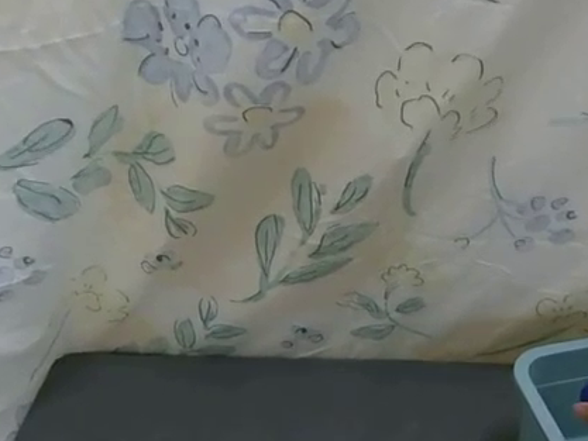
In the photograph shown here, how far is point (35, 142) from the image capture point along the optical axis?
22.94 inches

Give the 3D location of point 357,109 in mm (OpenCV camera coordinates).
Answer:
(57, -109, 608)

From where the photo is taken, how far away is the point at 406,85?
0.575 meters

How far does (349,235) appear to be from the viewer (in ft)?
2.215

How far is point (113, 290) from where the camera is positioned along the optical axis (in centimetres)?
78.9

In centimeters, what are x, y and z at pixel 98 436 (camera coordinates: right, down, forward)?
(-24.2, 29.6, 79.4)

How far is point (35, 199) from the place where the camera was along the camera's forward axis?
2.004 feet

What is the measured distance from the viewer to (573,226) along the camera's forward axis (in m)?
0.655

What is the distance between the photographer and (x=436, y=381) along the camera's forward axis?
0.854 m

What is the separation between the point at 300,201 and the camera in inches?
26.85

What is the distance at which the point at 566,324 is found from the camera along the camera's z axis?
754 millimetres

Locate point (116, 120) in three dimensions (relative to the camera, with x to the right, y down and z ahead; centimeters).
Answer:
(-16.5, -10.2, 63.7)
